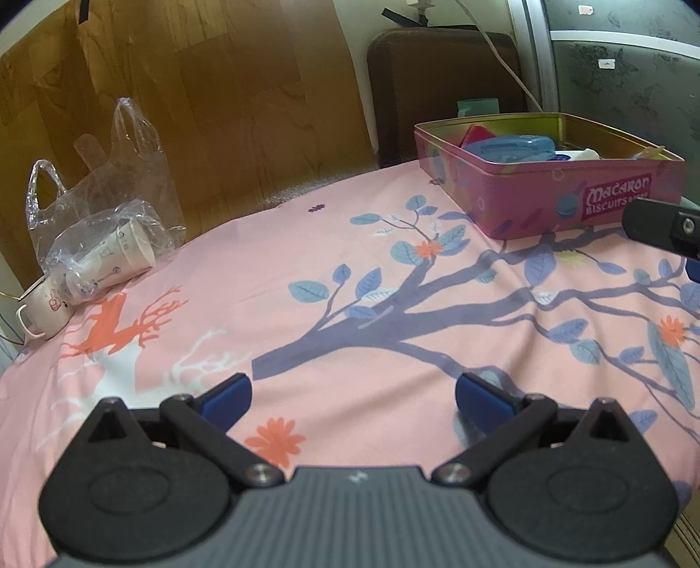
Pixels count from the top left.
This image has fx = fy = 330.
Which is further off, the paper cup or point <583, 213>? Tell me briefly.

The paper cup is deeper.

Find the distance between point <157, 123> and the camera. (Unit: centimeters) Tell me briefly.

37.6 centimeters from the camera.

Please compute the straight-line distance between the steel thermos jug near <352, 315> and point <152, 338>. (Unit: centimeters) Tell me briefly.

I don't see the steel thermos jug anywhere in the frame.

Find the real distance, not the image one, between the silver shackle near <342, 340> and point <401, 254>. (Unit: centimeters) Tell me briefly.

This image doesn't seem to have a silver shackle in it.

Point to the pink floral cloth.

<350, 306>

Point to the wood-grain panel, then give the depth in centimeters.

<197, 109>, 39.0 centimeters

